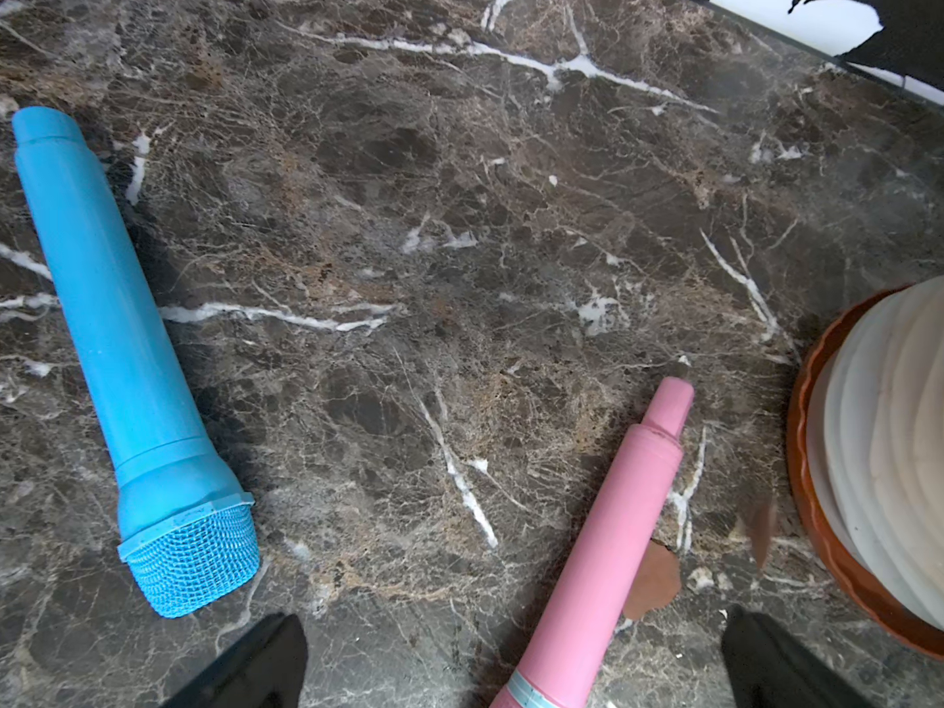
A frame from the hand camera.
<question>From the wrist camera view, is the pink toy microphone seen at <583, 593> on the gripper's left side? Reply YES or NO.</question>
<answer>NO</answer>
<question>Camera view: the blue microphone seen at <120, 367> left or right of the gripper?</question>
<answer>left</answer>
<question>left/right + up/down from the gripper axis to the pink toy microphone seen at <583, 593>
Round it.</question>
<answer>right by 3 centimetres; down by 9 centimetres</answer>
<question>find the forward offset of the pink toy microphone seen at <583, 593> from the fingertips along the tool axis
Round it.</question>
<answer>9 centimetres</answer>
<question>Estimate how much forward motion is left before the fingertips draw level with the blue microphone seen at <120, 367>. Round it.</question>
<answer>11 centimetres</answer>
